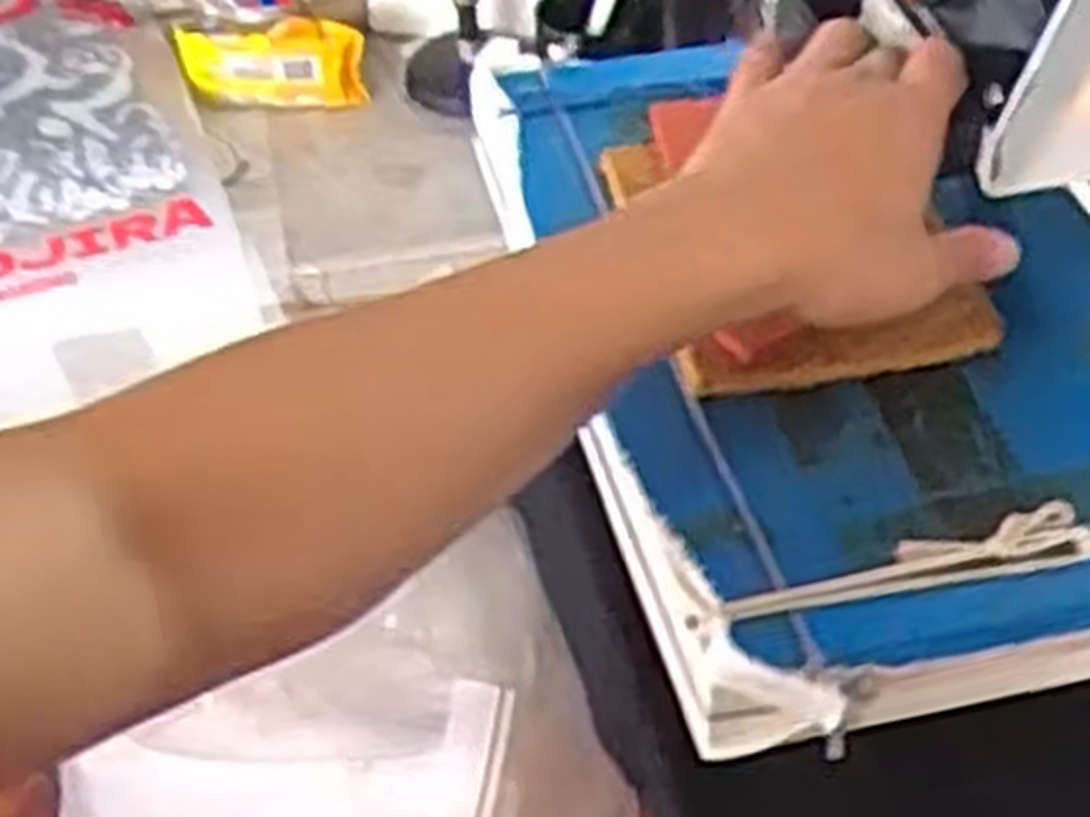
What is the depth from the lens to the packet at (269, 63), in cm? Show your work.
Edges: (177, 60), (364, 60)
Real size parallel to the image plane ≈ 14.9 cm
Apparent size = 364 − 177 = 187 px
Focal length ≈ 1550 px
Distance = focal length × real size ÷ apparent size = 1550 × 14.9 ÷ 187 = 123.5 cm
